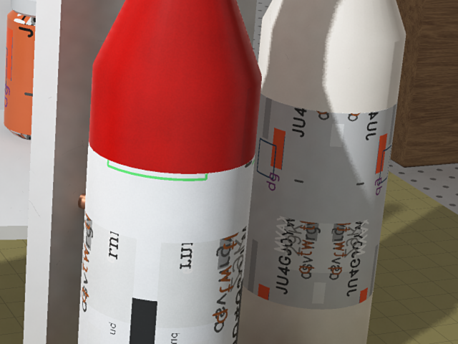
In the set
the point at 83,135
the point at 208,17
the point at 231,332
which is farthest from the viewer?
the point at 83,135

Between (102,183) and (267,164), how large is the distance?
5.48 inches

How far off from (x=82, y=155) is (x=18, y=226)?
0.20 meters

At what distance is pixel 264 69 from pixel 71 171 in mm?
113

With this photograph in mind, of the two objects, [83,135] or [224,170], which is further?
[83,135]

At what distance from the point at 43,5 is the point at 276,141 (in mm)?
142

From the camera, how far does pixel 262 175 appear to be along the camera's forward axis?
0.74 metres

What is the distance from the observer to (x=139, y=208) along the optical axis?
60.7cm

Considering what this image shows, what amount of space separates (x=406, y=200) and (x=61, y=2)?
0.44 meters

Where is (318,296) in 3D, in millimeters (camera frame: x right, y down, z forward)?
(48, 66, 742)

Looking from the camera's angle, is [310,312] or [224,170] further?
[310,312]

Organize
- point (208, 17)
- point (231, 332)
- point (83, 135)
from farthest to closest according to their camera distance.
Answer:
point (83, 135)
point (231, 332)
point (208, 17)

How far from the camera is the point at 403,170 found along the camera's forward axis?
328.4cm

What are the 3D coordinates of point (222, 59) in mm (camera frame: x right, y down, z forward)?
(-3, -48, 595)

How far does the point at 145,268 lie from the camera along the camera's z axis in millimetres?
615

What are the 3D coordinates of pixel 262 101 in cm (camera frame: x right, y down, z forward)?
(1.8, -3.7, 72.9)

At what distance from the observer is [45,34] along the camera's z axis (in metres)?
0.68

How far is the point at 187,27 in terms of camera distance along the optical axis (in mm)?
590

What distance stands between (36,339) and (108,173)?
0.504ft

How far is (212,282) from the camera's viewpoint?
0.62 metres

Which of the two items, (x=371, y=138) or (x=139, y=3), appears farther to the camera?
(x=371, y=138)

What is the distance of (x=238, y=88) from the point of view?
600 mm

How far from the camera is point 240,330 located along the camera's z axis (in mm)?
773
